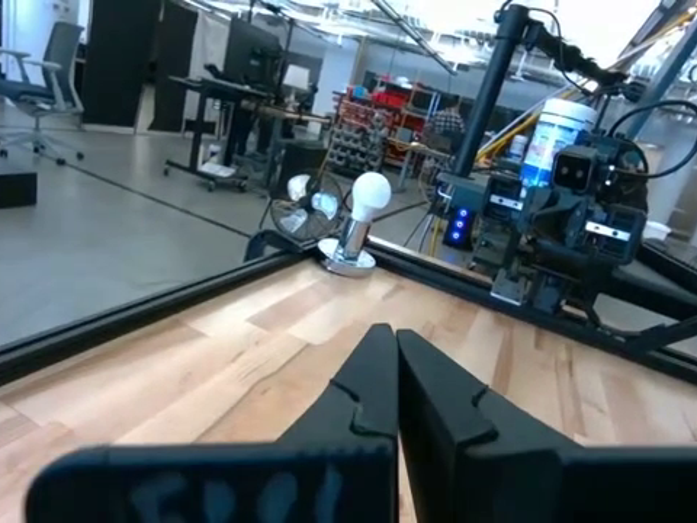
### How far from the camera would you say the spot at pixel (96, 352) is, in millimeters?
323 mm, roughly.

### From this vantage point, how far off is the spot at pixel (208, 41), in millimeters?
Around 3793 mm.

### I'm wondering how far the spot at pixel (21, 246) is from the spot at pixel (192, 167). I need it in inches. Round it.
roughly 58 in

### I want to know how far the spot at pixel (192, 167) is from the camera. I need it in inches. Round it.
Somewhere near 126 in.

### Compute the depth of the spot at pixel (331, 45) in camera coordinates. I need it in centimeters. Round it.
Looks like 361 cm.

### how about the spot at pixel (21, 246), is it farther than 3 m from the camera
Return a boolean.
false

